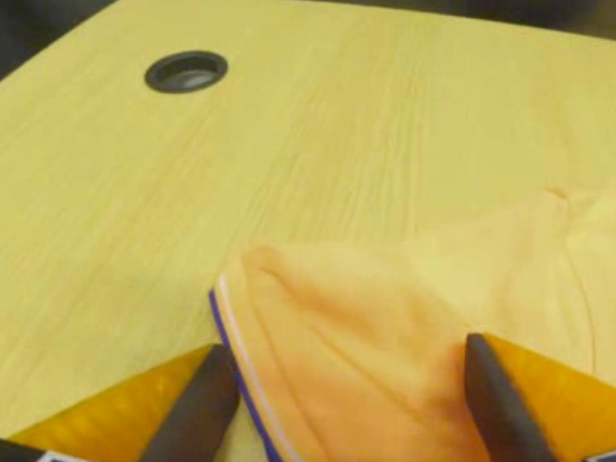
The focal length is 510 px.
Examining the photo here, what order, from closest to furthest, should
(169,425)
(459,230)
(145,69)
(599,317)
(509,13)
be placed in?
(169,425)
(599,317)
(459,230)
(145,69)
(509,13)

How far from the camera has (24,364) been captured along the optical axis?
6.15 inches

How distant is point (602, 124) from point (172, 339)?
26.1cm

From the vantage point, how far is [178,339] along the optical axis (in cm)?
16.9

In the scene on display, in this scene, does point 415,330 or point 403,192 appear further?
point 403,192

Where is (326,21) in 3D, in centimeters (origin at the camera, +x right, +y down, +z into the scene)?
(1.3, -18.0, 34.8)

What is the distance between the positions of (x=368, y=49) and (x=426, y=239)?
186mm

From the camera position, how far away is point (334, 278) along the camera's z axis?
18.4 cm

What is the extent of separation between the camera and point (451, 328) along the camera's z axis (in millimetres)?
172

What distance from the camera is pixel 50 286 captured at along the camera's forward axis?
0.181 metres

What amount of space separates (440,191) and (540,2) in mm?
307

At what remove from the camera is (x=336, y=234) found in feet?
0.670

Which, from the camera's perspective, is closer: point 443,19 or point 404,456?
point 404,456

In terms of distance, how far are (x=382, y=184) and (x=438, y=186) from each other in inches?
1.03

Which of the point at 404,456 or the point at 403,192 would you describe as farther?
the point at 403,192

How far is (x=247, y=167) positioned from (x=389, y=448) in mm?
154

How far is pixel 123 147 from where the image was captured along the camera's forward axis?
24.4cm

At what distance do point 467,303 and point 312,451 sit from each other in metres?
0.083

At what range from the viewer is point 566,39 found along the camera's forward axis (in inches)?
12.86

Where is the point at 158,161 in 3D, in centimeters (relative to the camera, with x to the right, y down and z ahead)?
(-7.4, -3.6, 23.6)

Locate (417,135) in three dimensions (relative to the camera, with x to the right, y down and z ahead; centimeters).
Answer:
(5.7, -5.5, 24.9)

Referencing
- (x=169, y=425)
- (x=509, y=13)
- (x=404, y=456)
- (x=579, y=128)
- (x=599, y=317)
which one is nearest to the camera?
(x=169, y=425)

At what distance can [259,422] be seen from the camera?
14.8cm
